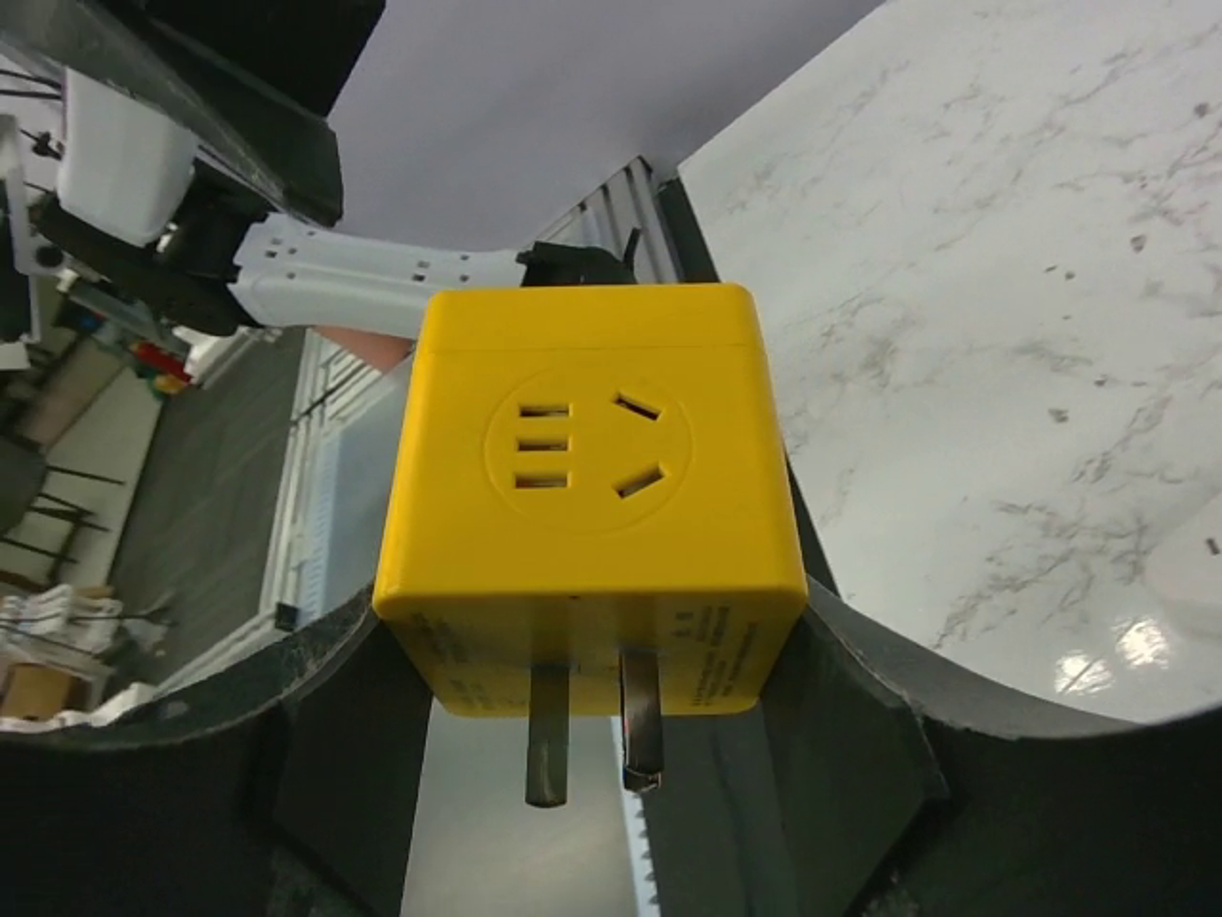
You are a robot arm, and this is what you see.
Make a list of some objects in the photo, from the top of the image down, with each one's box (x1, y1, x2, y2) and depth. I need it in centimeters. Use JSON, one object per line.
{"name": "white object", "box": [684, 0, 1222, 722], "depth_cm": 45.4}
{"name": "white object", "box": [1146, 497, 1222, 636], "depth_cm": 28.7}
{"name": "white object", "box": [122, 617, 168, 653], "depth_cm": 330.0}

